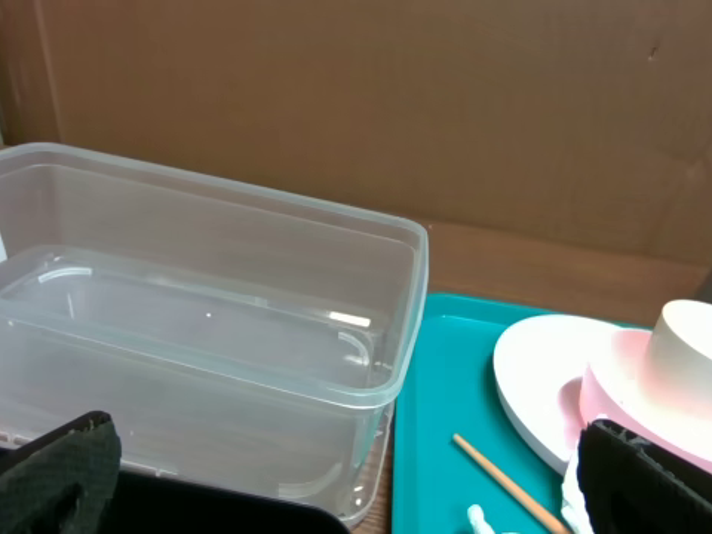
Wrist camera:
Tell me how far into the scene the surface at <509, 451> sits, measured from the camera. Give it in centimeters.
30.7
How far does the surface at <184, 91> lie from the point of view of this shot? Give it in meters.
0.586
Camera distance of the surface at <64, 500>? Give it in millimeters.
78
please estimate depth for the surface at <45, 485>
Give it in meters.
0.073
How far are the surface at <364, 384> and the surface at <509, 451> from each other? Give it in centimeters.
10.3
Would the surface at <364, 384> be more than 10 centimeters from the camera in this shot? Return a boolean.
True
